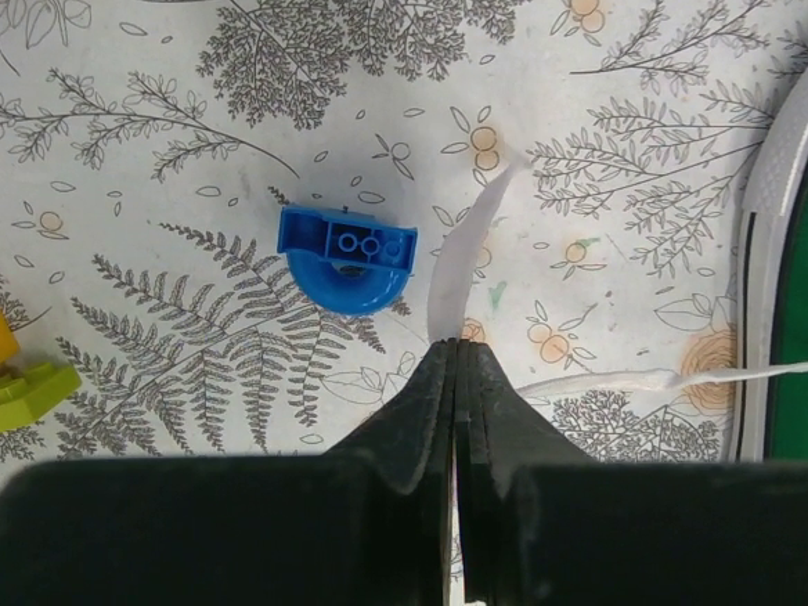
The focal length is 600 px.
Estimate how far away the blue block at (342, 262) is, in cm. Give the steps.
Physical span: about 3.8 cm
Edge pixels: (335, 311), (351, 213)
Span in the image = sqrt((351 - 335)^2 + (311 - 213)^2) = 99 px
Depth = focal length * physical span / span in the image = 600 * 3.8 / 99 = 23.0 cm
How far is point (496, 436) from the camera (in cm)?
8.4
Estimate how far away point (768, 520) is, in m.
0.031
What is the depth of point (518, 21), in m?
0.216
